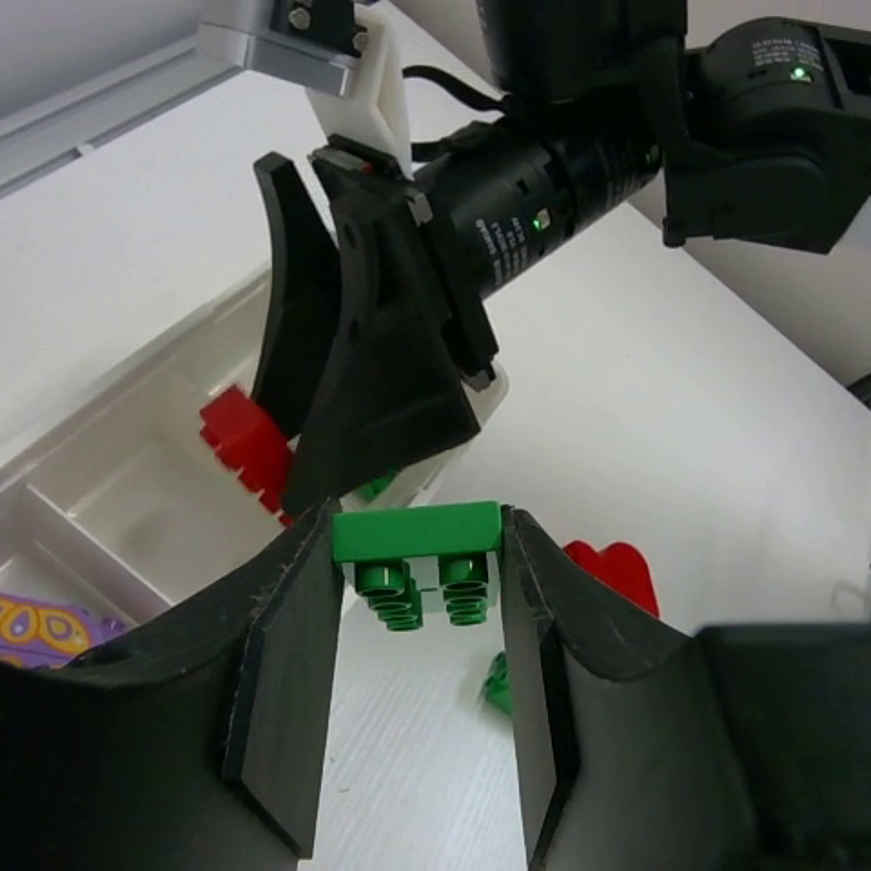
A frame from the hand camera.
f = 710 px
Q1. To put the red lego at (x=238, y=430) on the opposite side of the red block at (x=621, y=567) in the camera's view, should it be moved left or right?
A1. right

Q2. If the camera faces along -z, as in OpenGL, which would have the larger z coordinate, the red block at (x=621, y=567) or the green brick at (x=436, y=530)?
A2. the green brick

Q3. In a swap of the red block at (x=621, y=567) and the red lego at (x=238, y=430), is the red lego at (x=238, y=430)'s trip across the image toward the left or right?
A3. right

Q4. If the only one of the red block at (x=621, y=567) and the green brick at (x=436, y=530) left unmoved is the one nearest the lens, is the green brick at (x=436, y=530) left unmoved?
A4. yes

